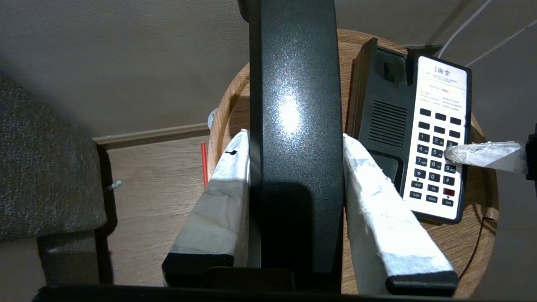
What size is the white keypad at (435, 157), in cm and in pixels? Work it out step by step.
Physical size ≈ 19.4 cm
Edge pixels: (429, 214), (447, 64)
Size in the image = sqrt((447 - 429)^2 + (214 - 64)^2) = 151 px
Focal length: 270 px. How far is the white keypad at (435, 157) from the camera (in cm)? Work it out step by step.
Distance from the camera = focal length * physical size / size in the image = 270 * 19.4 / 151 = 34.7 cm
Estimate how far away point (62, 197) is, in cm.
50.0
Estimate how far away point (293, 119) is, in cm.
9.3
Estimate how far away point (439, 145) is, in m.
0.33
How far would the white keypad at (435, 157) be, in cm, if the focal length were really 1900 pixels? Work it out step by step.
Distance from the camera = focal length * physical size / size in the image = 1900 * 19.4 / 151 = 244.1 cm
